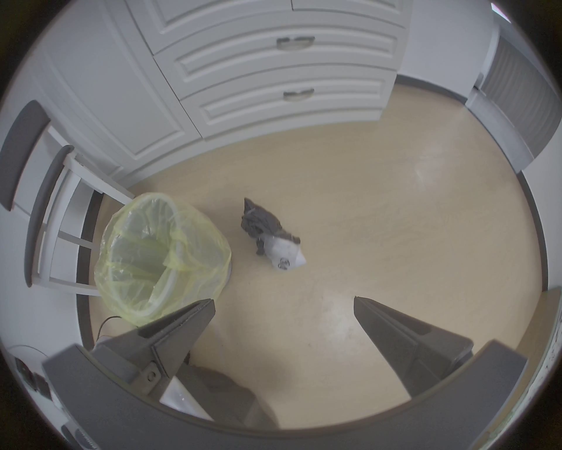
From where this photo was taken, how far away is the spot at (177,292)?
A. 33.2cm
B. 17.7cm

B. 17.7cm

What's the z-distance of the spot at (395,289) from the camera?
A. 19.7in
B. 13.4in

B. 13.4in

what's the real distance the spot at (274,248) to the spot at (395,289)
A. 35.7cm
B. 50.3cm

A. 35.7cm

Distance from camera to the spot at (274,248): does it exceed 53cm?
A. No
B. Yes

A. No

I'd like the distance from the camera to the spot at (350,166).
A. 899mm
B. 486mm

B. 486mm

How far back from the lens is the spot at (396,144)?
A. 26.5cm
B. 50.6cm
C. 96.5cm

B. 50.6cm

